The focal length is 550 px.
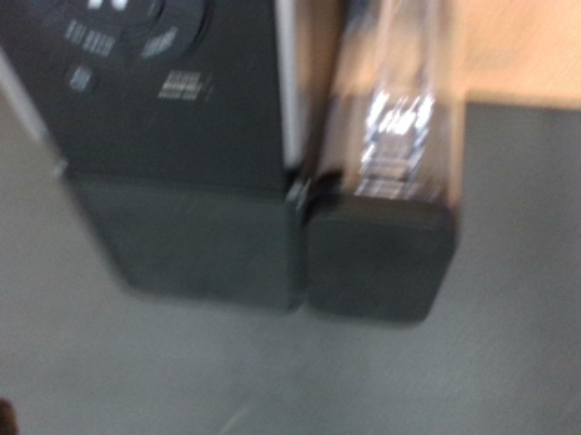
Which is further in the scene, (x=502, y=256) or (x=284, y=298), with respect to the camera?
(x=502, y=256)

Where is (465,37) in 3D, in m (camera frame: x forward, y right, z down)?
(0.538, 0.159, -0.173)

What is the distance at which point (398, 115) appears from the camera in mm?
260

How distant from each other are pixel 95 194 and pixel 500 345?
0.34 m

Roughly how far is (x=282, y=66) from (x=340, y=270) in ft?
0.47

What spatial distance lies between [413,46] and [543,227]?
0.32 m

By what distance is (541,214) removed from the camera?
525 millimetres

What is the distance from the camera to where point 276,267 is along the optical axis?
1.033ft

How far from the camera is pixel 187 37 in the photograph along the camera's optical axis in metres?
0.19

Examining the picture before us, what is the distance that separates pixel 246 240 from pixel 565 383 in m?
0.30

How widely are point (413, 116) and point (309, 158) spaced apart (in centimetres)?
5.3

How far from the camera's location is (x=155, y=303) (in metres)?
0.48

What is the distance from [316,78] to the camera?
25.9 cm

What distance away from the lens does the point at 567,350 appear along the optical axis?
453mm

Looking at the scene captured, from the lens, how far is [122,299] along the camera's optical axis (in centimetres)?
48.7

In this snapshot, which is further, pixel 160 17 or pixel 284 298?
pixel 284 298

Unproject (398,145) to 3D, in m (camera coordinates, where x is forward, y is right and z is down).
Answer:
(0.268, 0.048, -0.034)

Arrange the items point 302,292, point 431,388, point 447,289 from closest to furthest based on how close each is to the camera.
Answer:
point 302,292
point 431,388
point 447,289

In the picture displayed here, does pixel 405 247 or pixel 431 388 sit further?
pixel 431 388

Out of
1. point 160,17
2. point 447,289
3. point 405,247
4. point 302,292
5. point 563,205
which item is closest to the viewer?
point 160,17

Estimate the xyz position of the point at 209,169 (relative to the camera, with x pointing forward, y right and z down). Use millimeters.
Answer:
(249, -41, -21)

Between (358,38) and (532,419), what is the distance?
0.31m

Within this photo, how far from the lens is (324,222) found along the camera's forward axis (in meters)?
0.27
